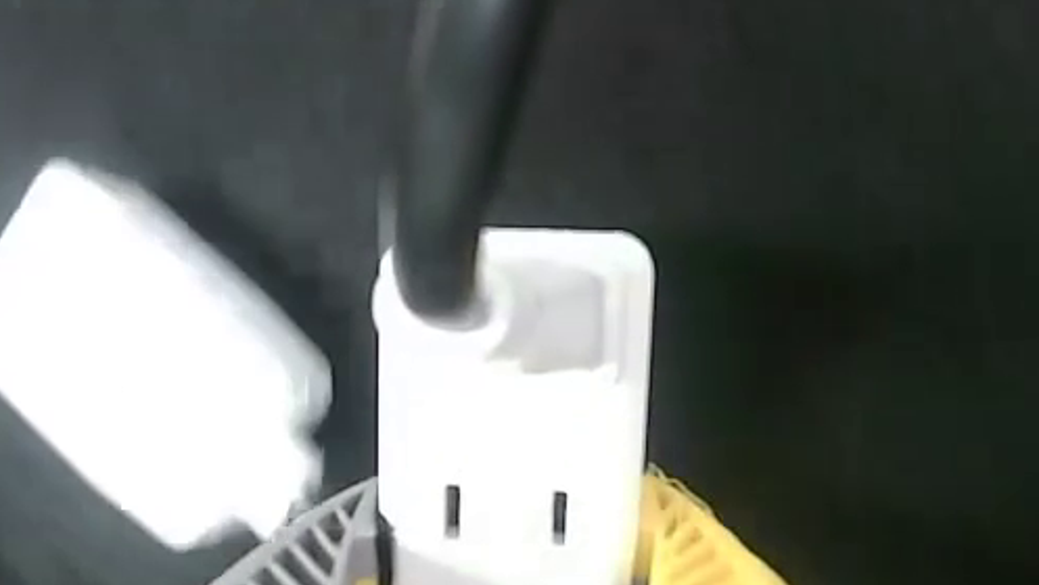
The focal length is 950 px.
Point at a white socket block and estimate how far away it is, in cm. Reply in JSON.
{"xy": [511, 412], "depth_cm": 10.6}
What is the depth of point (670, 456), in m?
0.13
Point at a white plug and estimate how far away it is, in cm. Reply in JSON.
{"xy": [128, 343], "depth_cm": 13.8}
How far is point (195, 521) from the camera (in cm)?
13.9
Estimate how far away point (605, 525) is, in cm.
10.8
